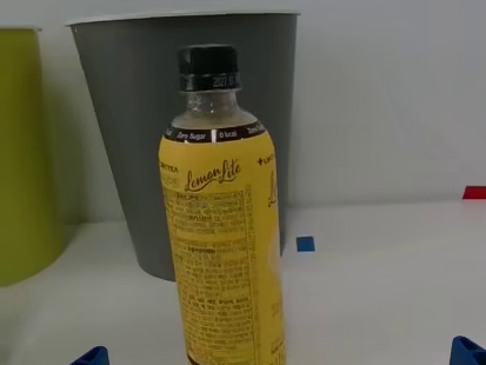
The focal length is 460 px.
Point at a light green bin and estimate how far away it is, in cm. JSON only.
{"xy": [24, 163], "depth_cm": 41.7}
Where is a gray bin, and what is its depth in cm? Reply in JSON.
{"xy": [141, 151], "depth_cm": 37.6}
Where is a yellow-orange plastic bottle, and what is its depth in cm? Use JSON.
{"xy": [225, 250], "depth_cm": 24.1}
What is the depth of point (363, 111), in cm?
54.3
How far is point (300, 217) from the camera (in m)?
0.56
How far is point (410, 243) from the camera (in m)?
0.49
